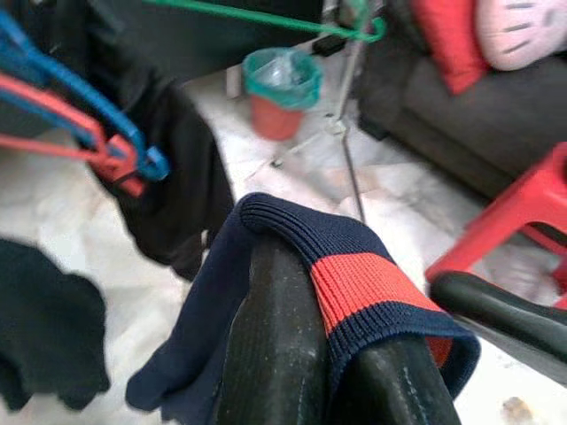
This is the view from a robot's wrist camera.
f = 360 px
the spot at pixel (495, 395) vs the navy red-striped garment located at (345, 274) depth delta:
34 inches
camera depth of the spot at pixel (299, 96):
48 inches
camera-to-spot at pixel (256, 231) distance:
4 inches
